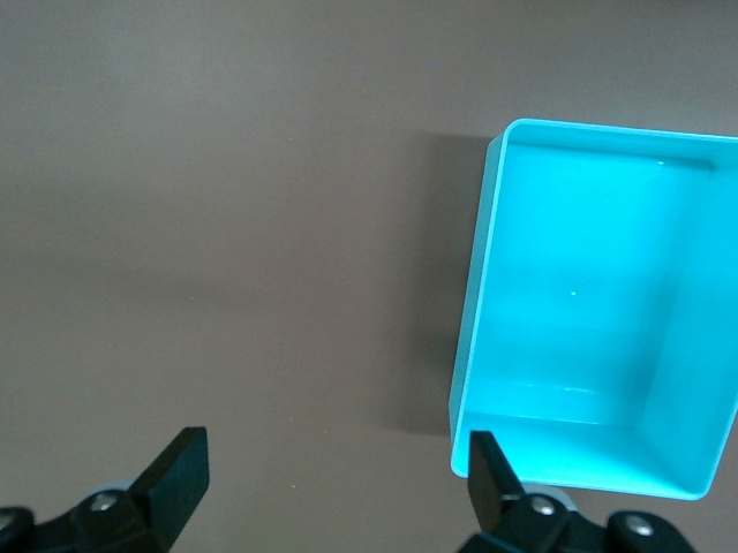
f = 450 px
The bin near <588, 311> lies at roughly 18.5 inches from the camera.
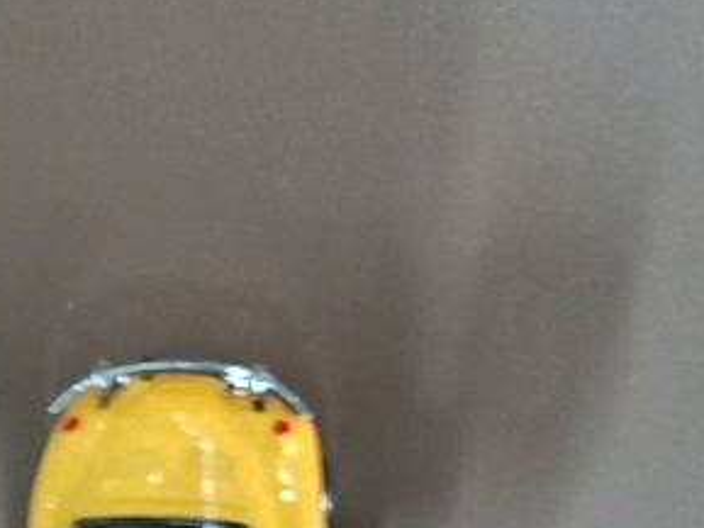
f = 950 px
Point <590, 512> lies at roughly 6.0 inches from the camera.
